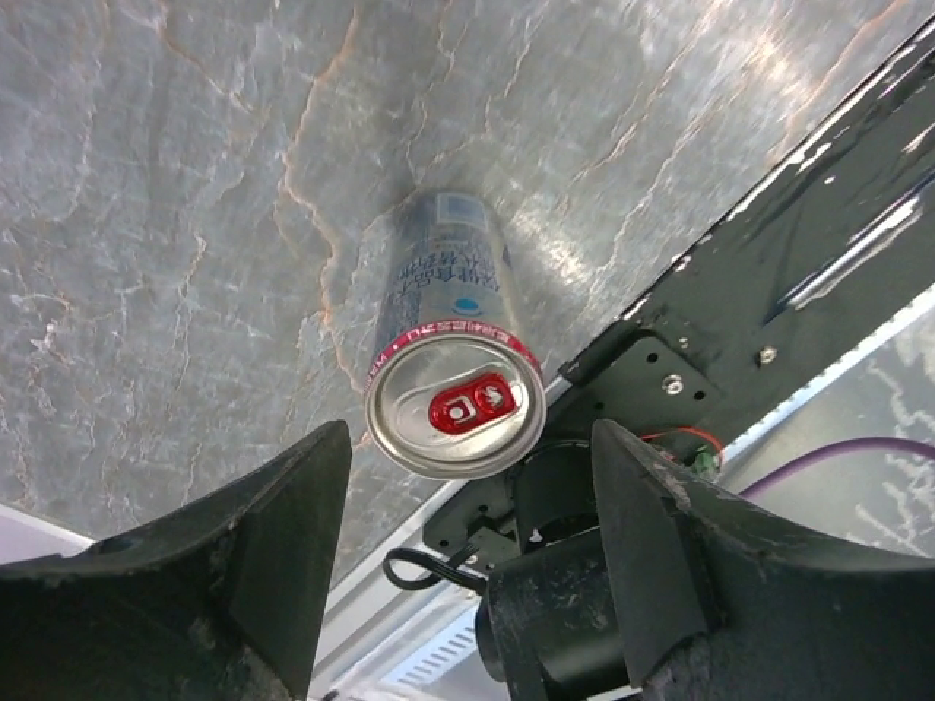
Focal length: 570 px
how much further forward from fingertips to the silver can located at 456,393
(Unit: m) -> 0.009 m.
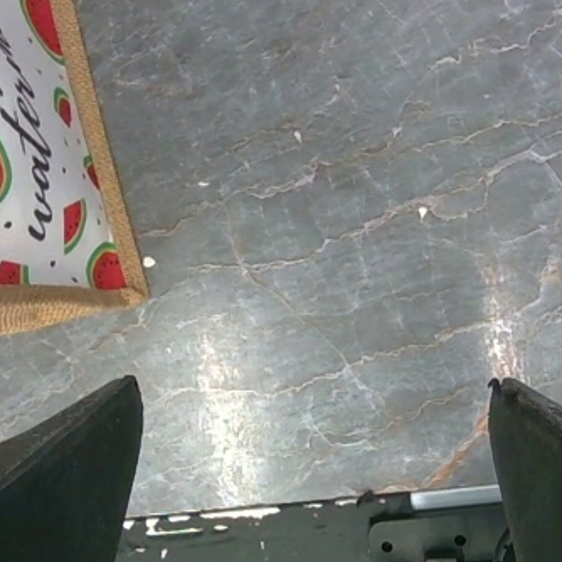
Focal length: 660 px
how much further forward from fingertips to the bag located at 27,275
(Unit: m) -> 0.120 m.
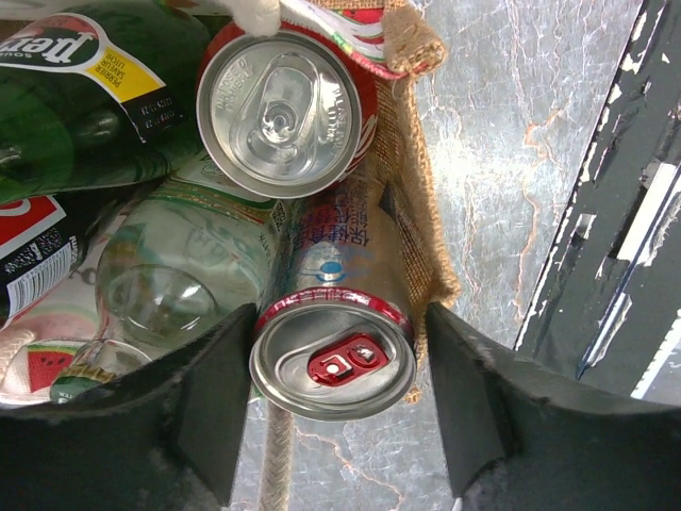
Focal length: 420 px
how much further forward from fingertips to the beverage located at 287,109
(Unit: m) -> 0.038 m.
